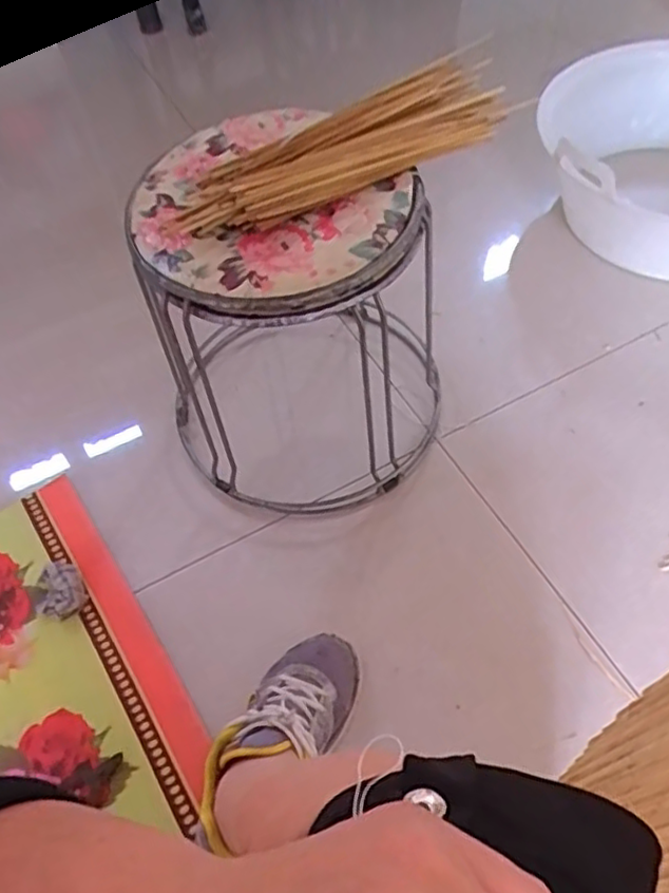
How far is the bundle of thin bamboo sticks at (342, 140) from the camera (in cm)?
67.4
